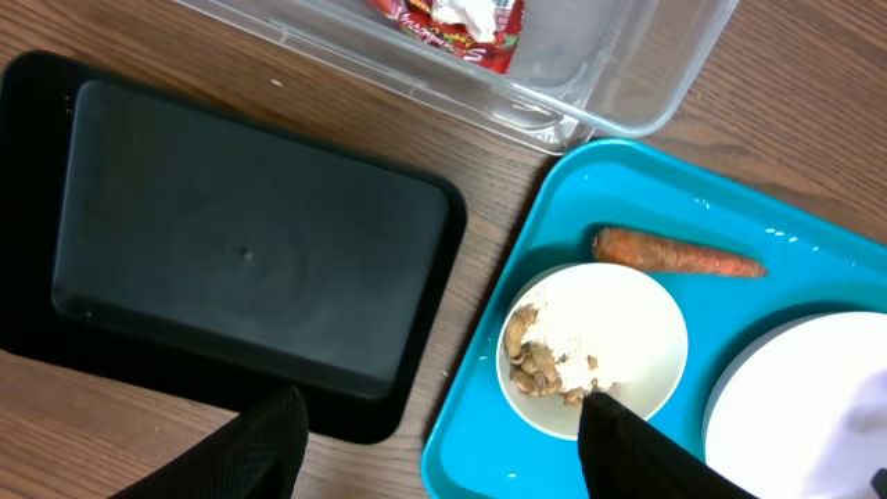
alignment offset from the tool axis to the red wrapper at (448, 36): right by 0.2 centimetres, then up by 6.9 centimetres
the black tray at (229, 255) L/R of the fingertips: left
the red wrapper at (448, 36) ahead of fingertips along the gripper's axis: 20.7 centimetres
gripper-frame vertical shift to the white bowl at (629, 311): down by 9.4 centimetres
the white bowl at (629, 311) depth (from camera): 29.6 centimetres
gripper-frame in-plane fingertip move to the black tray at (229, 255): left by 14.8 centimetres, then down by 6.7 centimetres
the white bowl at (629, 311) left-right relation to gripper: right
